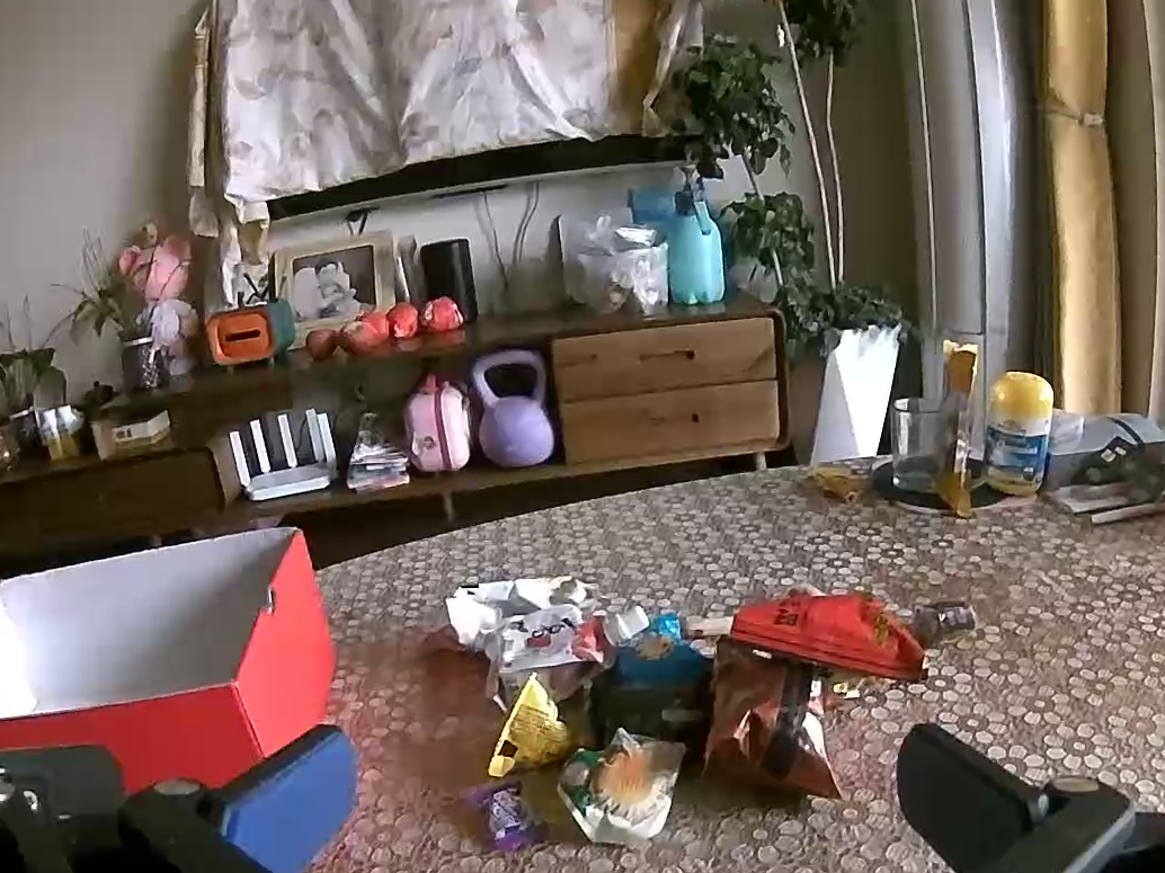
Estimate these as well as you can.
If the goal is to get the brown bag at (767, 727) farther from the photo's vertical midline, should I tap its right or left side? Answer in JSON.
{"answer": "left"}
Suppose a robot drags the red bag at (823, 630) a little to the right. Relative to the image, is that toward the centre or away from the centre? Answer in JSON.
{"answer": "away from the centre"}
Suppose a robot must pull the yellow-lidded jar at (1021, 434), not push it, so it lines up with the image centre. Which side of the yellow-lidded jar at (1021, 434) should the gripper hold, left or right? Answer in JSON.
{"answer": "left"}
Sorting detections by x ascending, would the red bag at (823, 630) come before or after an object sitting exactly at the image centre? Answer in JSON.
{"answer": "after"}
